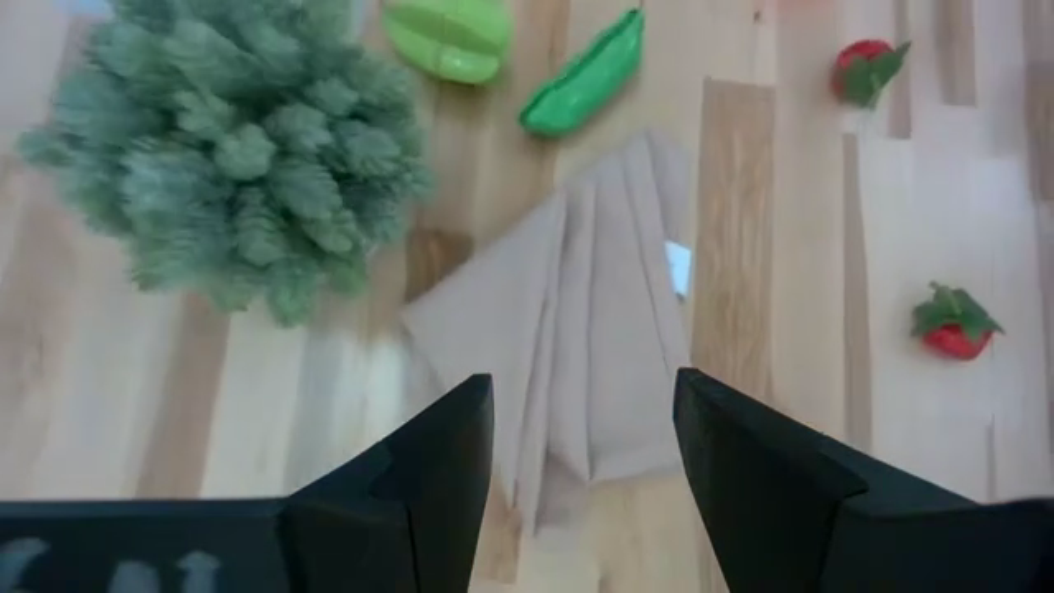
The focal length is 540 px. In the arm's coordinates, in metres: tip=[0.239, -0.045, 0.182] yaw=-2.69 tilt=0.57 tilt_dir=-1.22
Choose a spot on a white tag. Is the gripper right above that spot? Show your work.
White tag: at (679, 254)
Spot straight below the gripper: (533, 410)
Gap right in the picture ~ 0.085 m
Gap up in the picture ~ 0.088 m
Picture right, in the arm's axes = (cos(yaw), sin(yaw)) = (cos(-2.69), sin(-2.69)) = (-0.900, -0.436)
Picture up, in the arm's axes = (-sin(yaw), cos(yaw)) = (0.436, -0.900)
Move = gap right * picture right + gap up * picture up = 0.085 * (-0.900, -0.436) + 0.088 * (0.436, -0.900) = (-0.038, -0.116) m
Goal = tip + move = (0.239, -0.045) + (-0.038, -0.116) = (0.201, -0.161) m
Length of the move = sqrt((-0.038)**2 + (-0.116)**2) = 0.122 m
Lined up (within 0.02 m)? 0.122 >= 0.02, so no
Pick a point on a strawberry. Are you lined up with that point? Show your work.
Strawberry: at (957, 326)
Spot straight below the gripper: (533, 410)
Gap right in the picture ~ 0.231 m
Gap up in the picture ~ 0.043 m
Picture right, in the arm's axes = (cos(yaw), sin(yaw)) = (cos(-2.69), sin(-2.69)) = (-0.900, -0.436)
Picture up, in the arm's axes = (-sin(yaw), cos(yaw)) = (0.436, -0.900)
Move = gap right * picture right + gap up * picture up = 0.231 * (-0.900, -0.436) + 0.043 * (0.436, -0.900) = (-0.189, -0.139) m
Goal = tip + move = (0.239, -0.045) + (-0.189, -0.139) = (0.050, -0.184) m
Length of the move = sqrt((-0.189)**2 + (-0.139)**2) = 0.235 m
Lined up (within 0.02 m)? 0.235 >= 0.02, so no
